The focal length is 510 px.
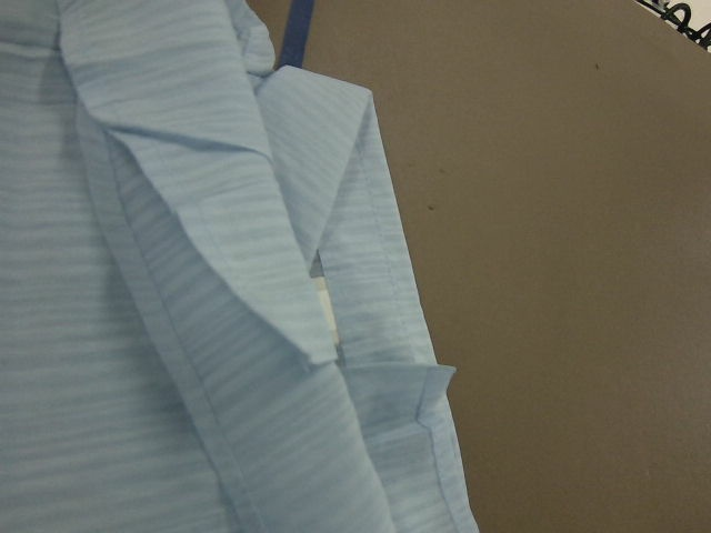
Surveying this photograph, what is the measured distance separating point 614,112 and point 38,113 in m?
0.30

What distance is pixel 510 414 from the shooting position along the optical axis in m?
0.22

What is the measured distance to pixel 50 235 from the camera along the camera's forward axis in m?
0.15

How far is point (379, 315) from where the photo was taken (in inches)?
7.71

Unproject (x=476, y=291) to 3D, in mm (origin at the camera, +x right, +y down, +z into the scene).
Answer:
(53, 12, 227)

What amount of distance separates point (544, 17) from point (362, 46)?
140 millimetres

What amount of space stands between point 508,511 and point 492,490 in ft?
0.04

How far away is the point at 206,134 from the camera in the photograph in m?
0.18

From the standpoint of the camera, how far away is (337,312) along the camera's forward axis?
0.619 feet

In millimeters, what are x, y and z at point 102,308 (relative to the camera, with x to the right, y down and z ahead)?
(-76, 13, 154)

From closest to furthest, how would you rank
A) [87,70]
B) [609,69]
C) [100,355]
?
[100,355] < [87,70] < [609,69]

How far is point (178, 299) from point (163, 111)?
0.07 m

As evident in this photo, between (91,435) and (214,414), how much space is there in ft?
0.11

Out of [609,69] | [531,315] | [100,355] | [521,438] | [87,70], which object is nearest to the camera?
[100,355]

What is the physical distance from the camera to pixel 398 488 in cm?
18.0

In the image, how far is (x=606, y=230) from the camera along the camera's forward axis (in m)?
0.28

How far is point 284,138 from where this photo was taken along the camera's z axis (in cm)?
19.8

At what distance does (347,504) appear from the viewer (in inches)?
6.46

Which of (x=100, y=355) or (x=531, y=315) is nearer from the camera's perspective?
(x=100, y=355)

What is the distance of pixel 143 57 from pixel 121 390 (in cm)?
11.3

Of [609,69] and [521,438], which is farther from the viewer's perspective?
[609,69]

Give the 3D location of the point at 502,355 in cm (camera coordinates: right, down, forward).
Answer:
(6.3, 4.0, 22.4)

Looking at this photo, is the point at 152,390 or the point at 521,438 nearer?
the point at 152,390
